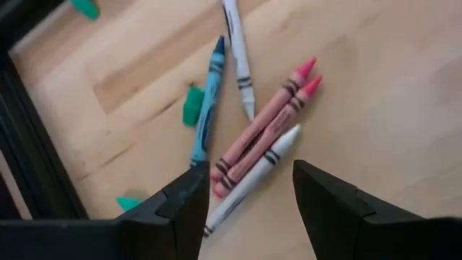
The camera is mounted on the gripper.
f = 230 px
Query: how far is the hand from the white crayon at pixel (275, 152) at the finger tips
Result: 3.2cm.
